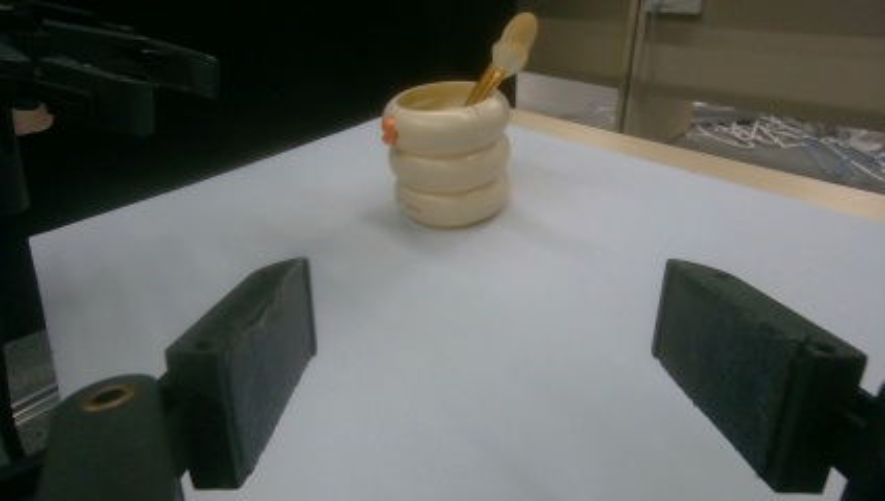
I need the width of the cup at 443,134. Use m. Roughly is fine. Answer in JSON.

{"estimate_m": 0.10}

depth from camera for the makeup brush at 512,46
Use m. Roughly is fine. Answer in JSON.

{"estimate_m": 0.33}

